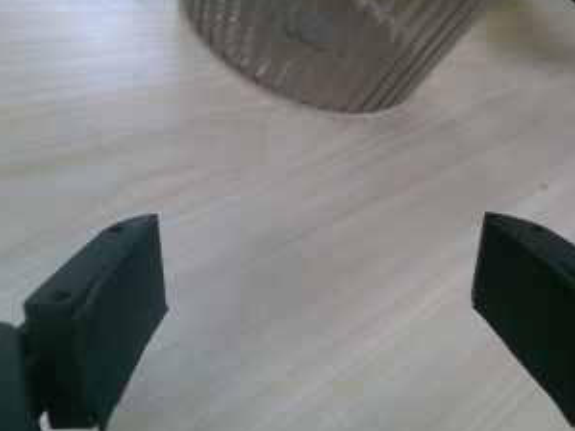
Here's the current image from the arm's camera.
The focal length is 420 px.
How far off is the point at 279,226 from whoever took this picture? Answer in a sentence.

Relative to the camera, the point at 279,226 sits at a depth of 18.8 cm.

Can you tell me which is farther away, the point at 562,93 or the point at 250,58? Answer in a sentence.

Of the point at 562,93 and the point at 250,58, the one sitting further away is the point at 562,93.

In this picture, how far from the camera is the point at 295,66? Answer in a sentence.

From the lens, the point at 295,66 is about 21.3 cm away.

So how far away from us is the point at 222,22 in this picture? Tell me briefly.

The point at 222,22 sits 21.3 cm from the camera.

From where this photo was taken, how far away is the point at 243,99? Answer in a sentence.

Along the camera's viewing axis, the point at 243,99 is 22.2 cm out.

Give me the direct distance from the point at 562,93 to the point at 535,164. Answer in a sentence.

Between the point at 562,93 and the point at 535,164, the distance is 13.7 cm.

